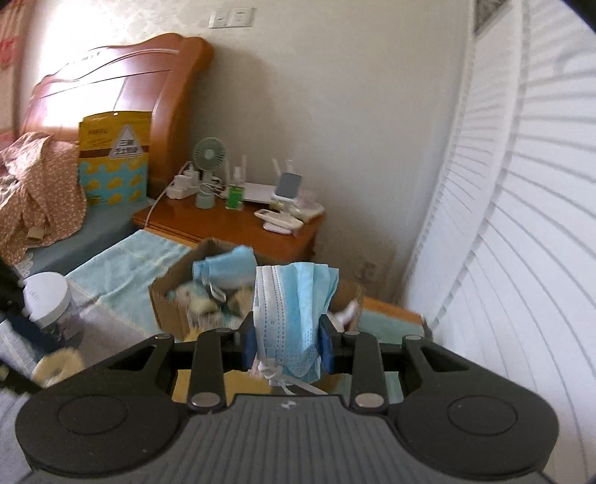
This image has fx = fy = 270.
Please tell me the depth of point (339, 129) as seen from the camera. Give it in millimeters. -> 816
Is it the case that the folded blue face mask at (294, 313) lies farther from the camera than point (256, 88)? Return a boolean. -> False
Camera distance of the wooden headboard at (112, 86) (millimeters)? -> 858
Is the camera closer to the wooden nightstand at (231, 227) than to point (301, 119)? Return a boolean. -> True
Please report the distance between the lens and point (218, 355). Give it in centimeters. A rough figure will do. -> 8
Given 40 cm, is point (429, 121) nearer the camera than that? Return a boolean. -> False
